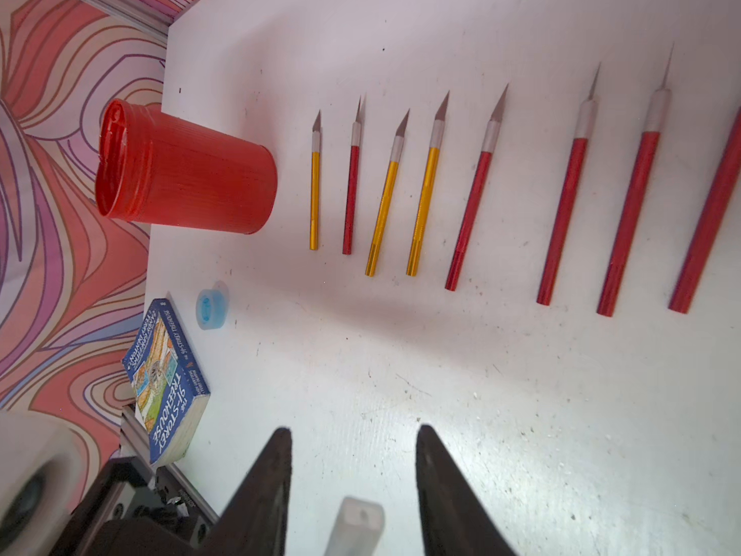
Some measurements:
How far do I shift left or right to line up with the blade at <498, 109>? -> Right by 9.9cm.
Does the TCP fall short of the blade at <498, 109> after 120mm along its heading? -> Yes.
